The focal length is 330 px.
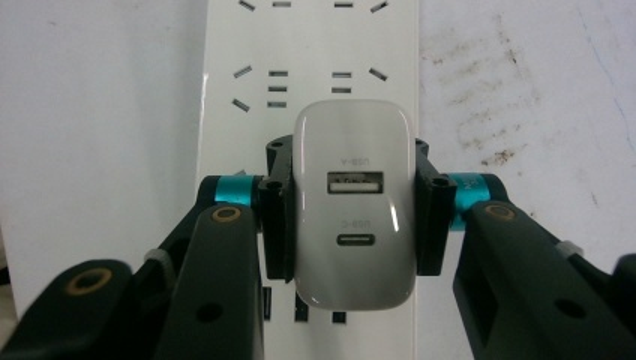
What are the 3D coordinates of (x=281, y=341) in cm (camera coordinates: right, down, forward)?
(-1.3, 6.0, 12.0)

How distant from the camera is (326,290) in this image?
0.092 metres

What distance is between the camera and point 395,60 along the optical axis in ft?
0.421

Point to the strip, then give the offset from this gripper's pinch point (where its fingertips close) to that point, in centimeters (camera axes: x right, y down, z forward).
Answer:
[227, 45], offset (-4.5, -6.0, 1.9)

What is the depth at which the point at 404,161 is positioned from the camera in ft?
0.309

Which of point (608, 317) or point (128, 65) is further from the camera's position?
point (128, 65)

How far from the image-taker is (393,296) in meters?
0.092

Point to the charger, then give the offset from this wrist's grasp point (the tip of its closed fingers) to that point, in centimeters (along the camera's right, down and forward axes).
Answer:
(356,204), offset (0.2, 0.1, -2.0)

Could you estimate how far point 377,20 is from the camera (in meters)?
0.130

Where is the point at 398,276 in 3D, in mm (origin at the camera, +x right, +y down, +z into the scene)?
(23, 28, 92)

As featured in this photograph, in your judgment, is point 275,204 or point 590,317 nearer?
point 590,317

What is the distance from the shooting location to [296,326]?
0.394ft

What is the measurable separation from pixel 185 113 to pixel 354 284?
0.118m

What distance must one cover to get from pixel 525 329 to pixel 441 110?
12.2cm

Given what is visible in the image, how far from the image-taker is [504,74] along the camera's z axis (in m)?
0.157

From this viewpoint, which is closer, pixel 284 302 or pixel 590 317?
pixel 590 317

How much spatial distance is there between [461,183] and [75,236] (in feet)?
0.562

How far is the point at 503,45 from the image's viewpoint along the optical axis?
0.159 metres

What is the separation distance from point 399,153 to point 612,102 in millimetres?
136
